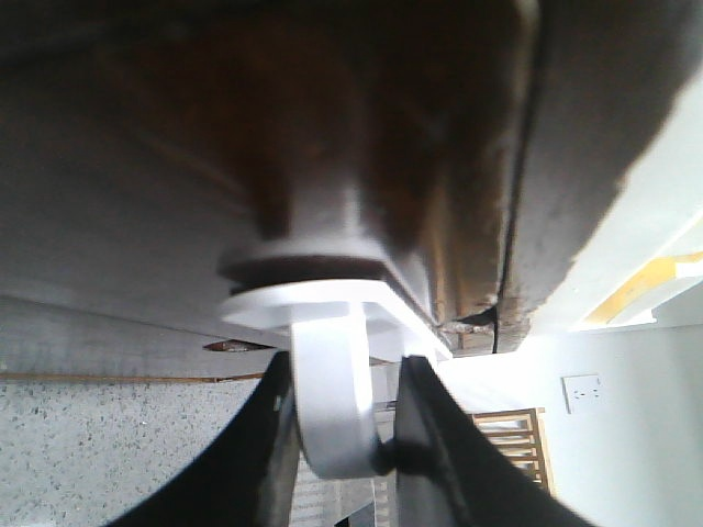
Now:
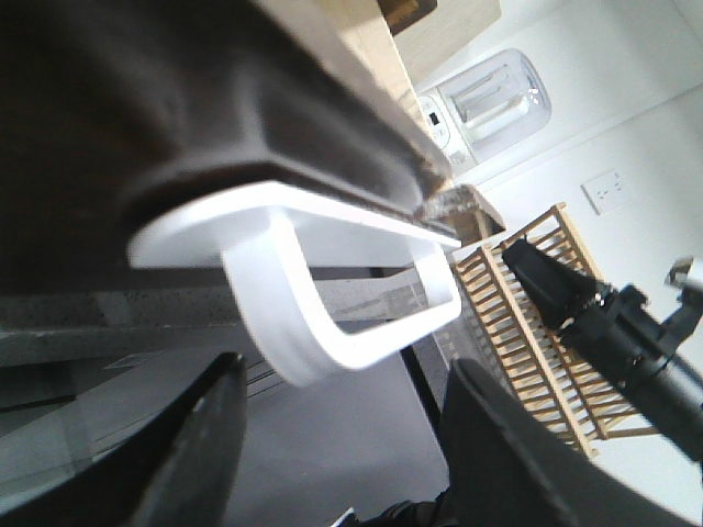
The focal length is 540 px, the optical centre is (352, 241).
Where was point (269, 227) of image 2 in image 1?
moved
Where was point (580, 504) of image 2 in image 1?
on the gripper
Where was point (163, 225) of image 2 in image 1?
moved
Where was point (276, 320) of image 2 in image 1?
moved
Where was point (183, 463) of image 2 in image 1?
on the gripper
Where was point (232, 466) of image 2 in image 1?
on the gripper
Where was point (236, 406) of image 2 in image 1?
on the gripper
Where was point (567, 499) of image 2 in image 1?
on the gripper
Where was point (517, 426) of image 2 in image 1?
on the gripper
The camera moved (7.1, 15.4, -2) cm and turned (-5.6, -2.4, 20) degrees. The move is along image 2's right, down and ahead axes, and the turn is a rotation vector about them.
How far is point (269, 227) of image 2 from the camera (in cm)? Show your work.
In image 1: it moved, so can't triangulate
Depth ≈ 10.1 cm
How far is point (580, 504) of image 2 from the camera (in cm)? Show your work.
In image 1: it moves with the camera, so can't triangulate
Depth ≈ 6.7 cm
